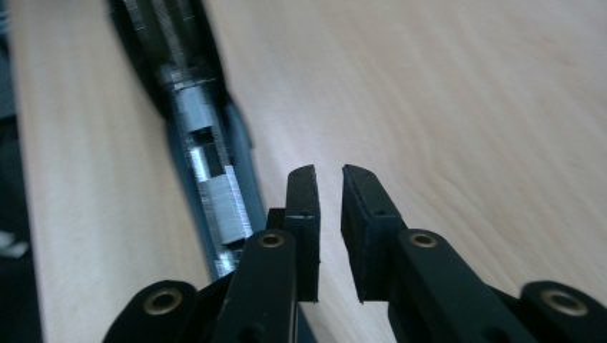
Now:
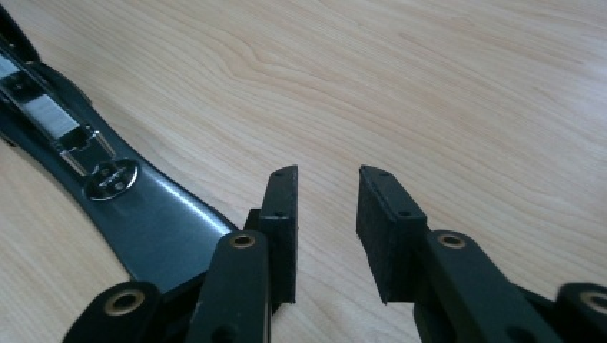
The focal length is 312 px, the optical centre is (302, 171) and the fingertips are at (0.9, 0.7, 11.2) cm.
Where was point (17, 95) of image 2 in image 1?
[195, 138]
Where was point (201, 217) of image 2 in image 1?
out of view
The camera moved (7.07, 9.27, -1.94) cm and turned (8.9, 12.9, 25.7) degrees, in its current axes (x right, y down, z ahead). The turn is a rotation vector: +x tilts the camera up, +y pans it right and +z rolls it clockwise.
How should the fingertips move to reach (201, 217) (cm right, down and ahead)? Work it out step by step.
Same point in image 1: out of view, so can't triangulate
Depth by eye ≈ 15.6 cm
Right of the camera = (x − centre x) × depth / focal length = (201 − 302) × 15.6 / 312 = -5.0 cm
Down from the camera = (y − centre y) × depth / focal length = (217 − 171) × 15.6 / 312 = 2.3 cm
From the fingertips = (right, down, depth) − fingertips = (-5.0, 2.3, 15.6) − (0.9, 0.7, 11.2) = (-5.9, 1.6, 4.4) cm
If I closed now, would that point be between the fingertips? no
